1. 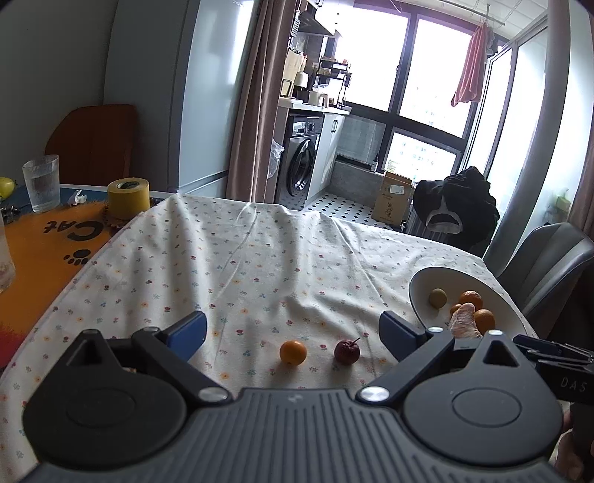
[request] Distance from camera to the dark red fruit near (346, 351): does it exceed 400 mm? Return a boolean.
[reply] false
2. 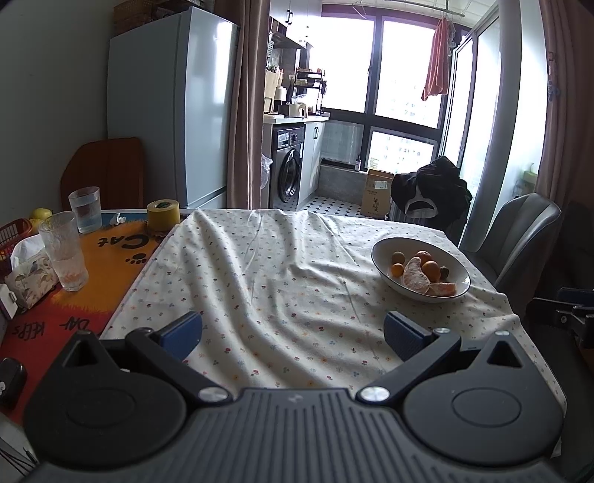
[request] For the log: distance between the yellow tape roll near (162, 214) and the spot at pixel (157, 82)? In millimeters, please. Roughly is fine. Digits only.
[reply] 714
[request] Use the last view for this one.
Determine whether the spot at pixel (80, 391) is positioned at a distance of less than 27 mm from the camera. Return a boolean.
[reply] false
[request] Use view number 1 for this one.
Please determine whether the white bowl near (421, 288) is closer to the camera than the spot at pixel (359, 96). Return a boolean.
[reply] true
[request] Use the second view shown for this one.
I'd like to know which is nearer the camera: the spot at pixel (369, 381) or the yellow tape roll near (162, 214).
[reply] spot at pixel (369, 381)
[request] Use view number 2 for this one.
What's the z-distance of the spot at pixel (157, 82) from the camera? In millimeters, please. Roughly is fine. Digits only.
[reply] 871
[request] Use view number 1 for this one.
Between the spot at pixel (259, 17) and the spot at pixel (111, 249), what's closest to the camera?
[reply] spot at pixel (111, 249)
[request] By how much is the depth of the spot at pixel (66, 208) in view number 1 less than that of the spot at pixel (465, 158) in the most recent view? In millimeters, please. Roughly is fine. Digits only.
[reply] 1312
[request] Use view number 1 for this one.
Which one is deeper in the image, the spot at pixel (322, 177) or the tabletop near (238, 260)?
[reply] spot at pixel (322, 177)
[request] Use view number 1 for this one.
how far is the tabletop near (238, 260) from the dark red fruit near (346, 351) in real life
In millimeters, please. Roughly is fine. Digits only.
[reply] 192
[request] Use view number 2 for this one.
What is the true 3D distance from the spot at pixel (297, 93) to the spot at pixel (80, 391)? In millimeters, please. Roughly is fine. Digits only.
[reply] 3144
